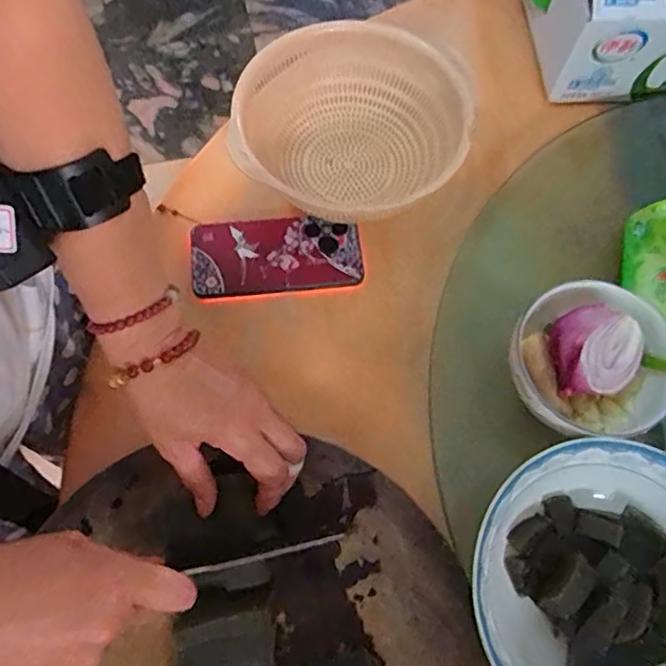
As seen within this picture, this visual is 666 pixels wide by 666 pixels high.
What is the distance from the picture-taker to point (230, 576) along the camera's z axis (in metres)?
0.40

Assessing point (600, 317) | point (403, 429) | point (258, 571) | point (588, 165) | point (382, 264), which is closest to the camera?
point (258, 571)

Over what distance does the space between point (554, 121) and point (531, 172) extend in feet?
0.29

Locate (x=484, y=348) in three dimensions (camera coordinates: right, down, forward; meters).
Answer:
(0.141, 0.015, 0.541)

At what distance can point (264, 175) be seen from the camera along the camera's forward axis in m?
0.52

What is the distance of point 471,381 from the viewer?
0.53m

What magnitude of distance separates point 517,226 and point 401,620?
0.39 m

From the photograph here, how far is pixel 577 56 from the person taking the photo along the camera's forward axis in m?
0.62

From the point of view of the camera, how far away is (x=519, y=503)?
1.442 ft

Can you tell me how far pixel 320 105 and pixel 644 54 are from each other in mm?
344

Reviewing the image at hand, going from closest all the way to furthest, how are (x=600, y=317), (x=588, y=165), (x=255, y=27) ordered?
(x=600, y=317), (x=588, y=165), (x=255, y=27)

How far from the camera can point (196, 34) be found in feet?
5.42

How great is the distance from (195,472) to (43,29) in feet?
0.90

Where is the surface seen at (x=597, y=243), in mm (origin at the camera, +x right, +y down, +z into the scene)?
(264, -89, 580)

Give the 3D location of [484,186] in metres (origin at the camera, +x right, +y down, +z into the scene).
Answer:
(0.162, -0.156, 0.623)

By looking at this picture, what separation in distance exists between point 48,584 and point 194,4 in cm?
179.9

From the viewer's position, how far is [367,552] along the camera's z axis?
0.44 metres

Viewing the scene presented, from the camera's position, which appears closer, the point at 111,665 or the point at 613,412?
the point at 111,665

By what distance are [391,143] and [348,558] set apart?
424 millimetres

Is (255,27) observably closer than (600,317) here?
No

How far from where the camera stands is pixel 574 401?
0.47 m

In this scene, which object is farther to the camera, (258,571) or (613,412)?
(613,412)

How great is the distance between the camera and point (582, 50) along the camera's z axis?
614mm
